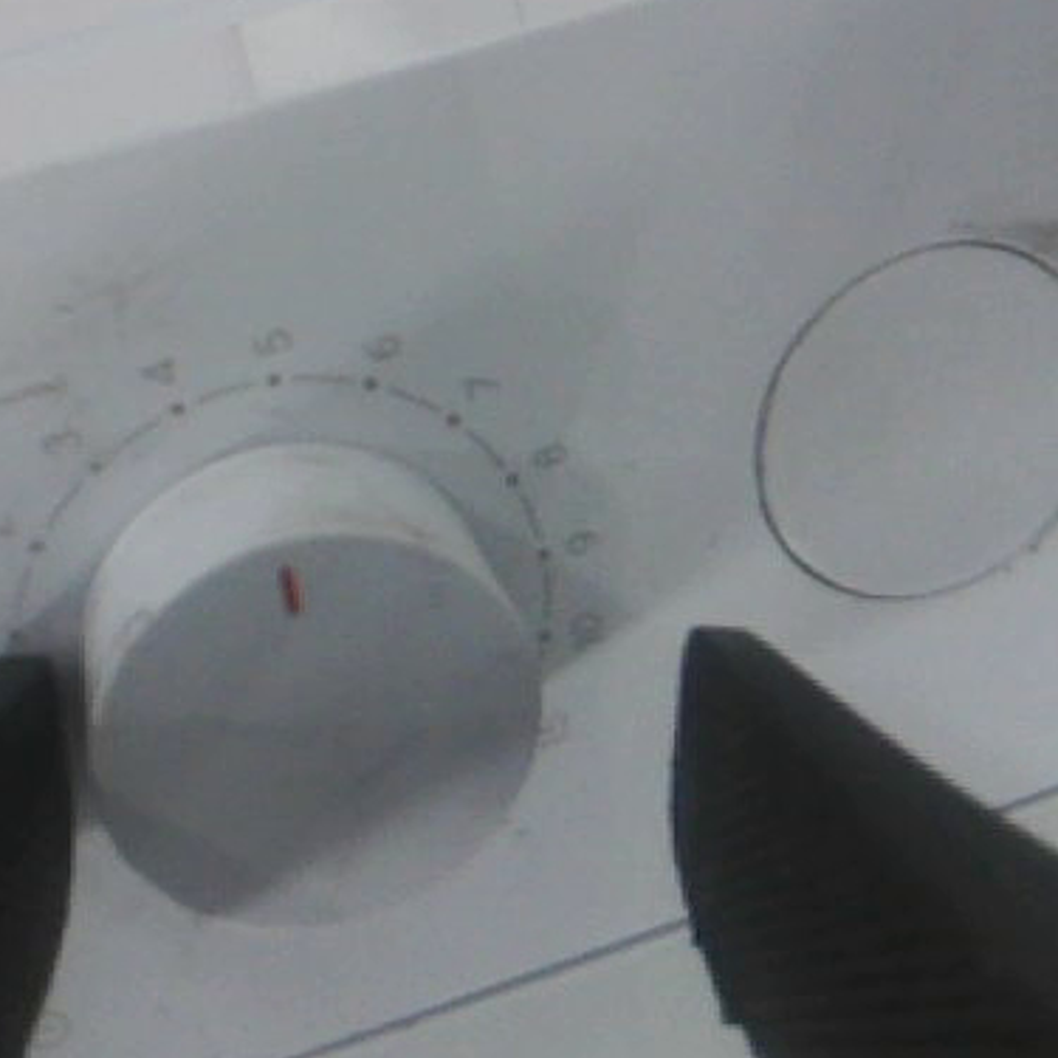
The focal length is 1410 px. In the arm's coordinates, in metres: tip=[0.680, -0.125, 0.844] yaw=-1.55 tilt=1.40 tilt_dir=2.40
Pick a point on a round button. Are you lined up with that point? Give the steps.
Round button: at (932, 416)
Where the gripper would land, going straight down: (341, 745)
Gap right in the picture ~ -0.015 m, ignoring height (the point only appears right of the landing spot because of the viewpoint)
Gap up in the picture ~ 0.004 m
Picture right, in the arm's axes = (cos(yaw), sin(yaw)) = (cos(-1.55), sin(-1.55)) = (0.021, -1.000)
Picture up, in the arm's axes = (-sin(yaw), cos(yaw)) = (1.000, 0.021)
Move = gap right * picture right + gap up * picture up = -0.015 * (0.021, -1.000) + 0.004 * (1.000, 0.021) = (0.004, 0.015) m
Goal = tip + move = (0.680, -0.125) + (0.004, 0.015) = (0.684, -0.110) m
Length of the move = sqrt(0.004**2 + 0.015**2) = 0.016 m
Lined up (within 0.02 m)? 0.016 < 0.02, so yes
